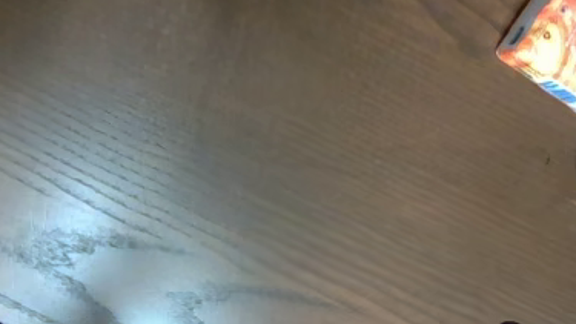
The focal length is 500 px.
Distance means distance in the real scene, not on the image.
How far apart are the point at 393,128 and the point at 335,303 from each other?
0.123 m

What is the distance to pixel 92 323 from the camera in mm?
311

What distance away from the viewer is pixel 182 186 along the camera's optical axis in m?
0.304

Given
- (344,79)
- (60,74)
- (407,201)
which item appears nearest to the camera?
(60,74)

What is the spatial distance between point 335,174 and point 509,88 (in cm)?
12.3

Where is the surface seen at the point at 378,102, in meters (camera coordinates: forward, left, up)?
(0.316, -0.055, 0.037)

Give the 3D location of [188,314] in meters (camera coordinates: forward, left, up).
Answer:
(0.321, 0.066, -0.100)

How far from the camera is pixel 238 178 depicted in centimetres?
30.9

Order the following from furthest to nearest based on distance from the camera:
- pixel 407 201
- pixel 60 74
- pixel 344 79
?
pixel 407 201 → pixel 344 79 → pixel 60 74

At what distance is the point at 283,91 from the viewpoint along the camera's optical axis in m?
0.303

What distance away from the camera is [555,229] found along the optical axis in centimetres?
35.7

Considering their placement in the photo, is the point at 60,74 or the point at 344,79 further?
the point at 344,79

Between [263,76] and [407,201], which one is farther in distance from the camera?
[407,201]

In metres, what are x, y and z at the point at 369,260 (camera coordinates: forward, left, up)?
(0.337, -0.053, -0.066)

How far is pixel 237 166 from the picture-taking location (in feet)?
1.009

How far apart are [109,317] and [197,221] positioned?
0.282 ft

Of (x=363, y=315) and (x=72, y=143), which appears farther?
(x=363, y=315)

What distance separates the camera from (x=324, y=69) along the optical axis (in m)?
0.306

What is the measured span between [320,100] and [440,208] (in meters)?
0.109

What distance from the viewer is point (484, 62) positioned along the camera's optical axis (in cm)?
32.3

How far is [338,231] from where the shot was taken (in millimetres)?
328

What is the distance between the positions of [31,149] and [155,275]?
4.27 inches

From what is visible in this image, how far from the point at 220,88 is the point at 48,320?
185 millimetres
